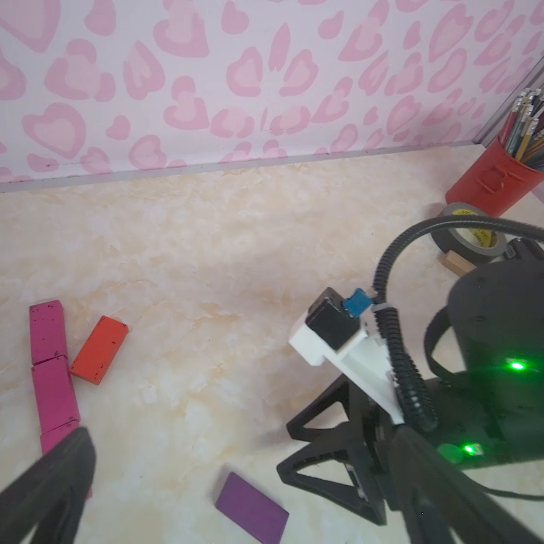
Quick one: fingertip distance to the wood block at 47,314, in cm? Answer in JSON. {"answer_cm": 30.3}
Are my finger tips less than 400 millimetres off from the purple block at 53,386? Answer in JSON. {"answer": true}
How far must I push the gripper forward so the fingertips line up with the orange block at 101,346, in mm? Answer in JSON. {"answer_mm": 183}
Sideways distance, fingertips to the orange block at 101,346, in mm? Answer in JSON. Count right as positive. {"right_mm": -143}
